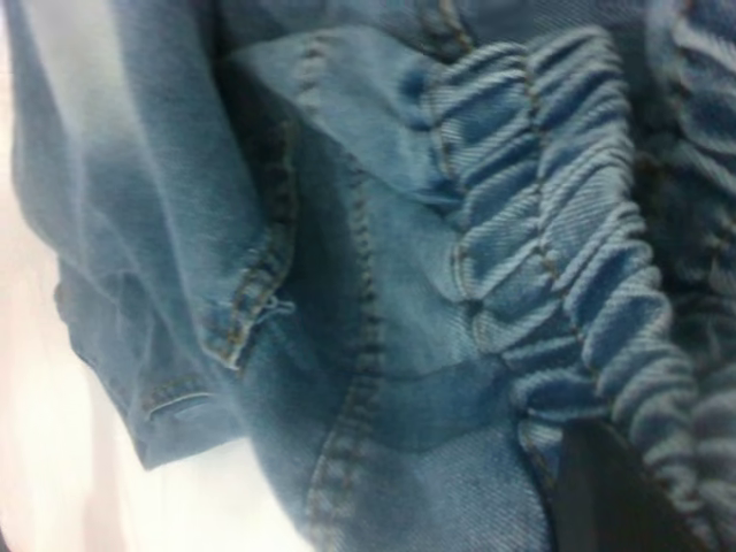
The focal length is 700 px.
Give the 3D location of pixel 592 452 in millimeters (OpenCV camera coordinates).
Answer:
(35, 26, 108)

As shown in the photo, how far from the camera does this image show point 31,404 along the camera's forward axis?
0.64 metres

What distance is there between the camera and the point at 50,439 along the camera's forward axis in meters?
0.62

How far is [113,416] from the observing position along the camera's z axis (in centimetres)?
48.7

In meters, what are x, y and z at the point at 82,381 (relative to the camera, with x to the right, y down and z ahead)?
(-0.207, 0.073, 0.523)

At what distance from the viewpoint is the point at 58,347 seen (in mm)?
553

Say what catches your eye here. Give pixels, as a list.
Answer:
- ruffled waistband (564, 230)

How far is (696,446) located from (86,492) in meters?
0.54

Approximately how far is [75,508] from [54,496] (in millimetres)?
56

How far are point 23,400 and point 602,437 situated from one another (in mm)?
660

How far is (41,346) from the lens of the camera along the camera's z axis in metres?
0.58

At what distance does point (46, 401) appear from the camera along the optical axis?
0.60 meters

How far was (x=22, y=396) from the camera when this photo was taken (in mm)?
658

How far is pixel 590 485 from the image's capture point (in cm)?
9.8
